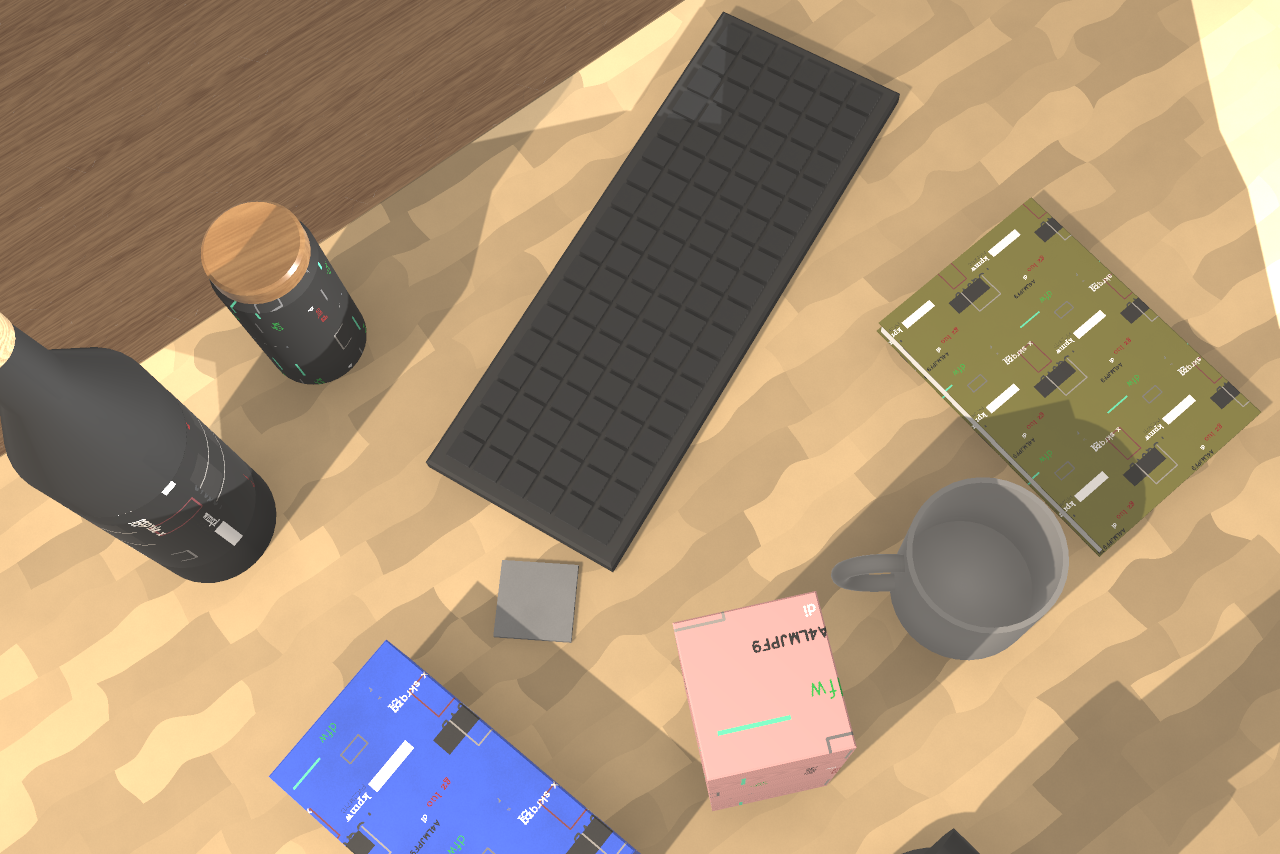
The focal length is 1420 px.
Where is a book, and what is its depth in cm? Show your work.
Location: (1067, 374)
Edge pixels: (957, 258), (1180, 484)
Size in pixels = √((1180 − 957)² + (484 − 258)²) = 317 px
Actual size ≈ 18.6 cm
Distance = focal length × actual size / size in pixels = 1420 × 18.6 / 317 = 83.3 cm
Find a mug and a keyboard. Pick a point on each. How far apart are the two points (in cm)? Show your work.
Mug: at (970, 568), depth ≈ 81.6 cm
Keyboard: at (663, 290), depth ≈ 86.9 cm
Gap across the image ≈ 24.1 cm
Depth gap = 86.9 − 81.6 = 5.3 cm
Straight-line distance = √(gap across the image² + depth gap²) = √(24.1² + 5.3²) = 24.7 cm
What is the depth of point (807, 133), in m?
0.90
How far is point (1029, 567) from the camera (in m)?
0.81
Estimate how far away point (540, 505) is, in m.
0.83
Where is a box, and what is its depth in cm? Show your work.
Location: (764, 700)
Edge pixels: (691, 717), (839, 684)
Size in pixels = √((839 − 691)² + (717 − 684)²) = 152 px
Actual size ≈ 6.5 cm
Distance = focal length × actual size / size in pixels = 1420 × 6.5 / 152 = 60.7 cm
